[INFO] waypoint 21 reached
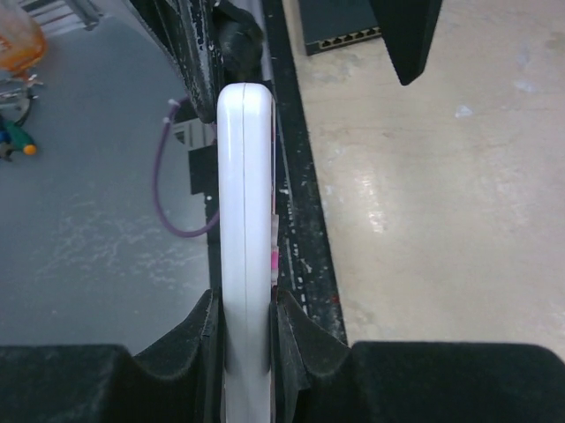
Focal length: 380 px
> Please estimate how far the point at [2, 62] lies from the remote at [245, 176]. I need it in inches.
28.9 inches.
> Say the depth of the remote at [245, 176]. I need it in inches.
4.5 inches.
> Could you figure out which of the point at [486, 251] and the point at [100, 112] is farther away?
The point at [100, 112].
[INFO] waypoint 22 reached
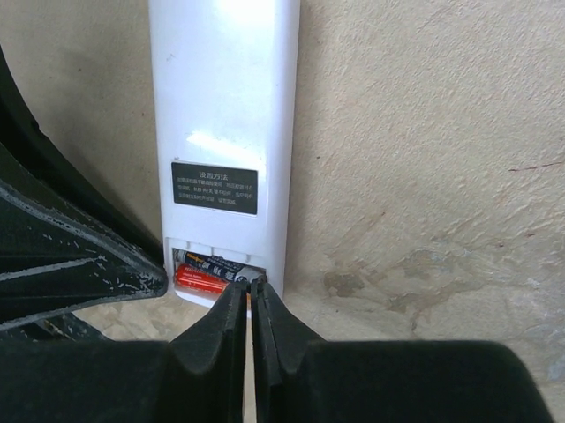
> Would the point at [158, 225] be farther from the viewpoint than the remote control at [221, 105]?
Yes.
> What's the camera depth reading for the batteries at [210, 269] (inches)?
6.3 inches.
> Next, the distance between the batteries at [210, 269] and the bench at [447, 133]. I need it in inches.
4.1 inches.
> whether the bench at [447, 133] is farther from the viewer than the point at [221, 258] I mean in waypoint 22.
No.
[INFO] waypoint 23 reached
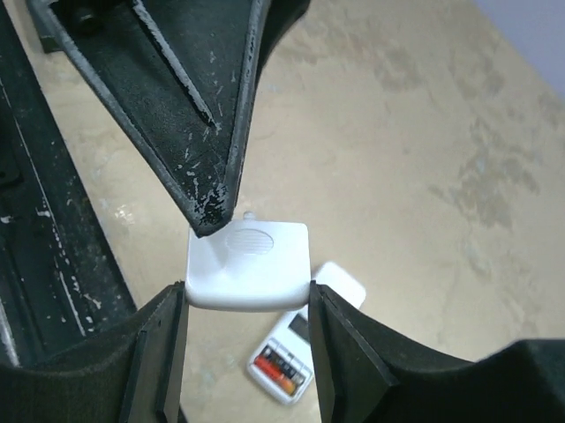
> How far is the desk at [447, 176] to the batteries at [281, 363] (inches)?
12.6 inches.
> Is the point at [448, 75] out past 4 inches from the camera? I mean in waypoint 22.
Yes.
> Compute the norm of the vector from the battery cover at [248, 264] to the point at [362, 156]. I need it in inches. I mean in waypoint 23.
14.2 inches.
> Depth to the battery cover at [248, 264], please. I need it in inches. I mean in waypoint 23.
5.7 inches.
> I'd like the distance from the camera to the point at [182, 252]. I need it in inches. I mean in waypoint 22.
6.4 inches.
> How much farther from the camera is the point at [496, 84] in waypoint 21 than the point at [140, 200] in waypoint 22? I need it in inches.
11.0 inches.
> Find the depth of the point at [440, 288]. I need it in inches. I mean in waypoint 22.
5.8 inches.
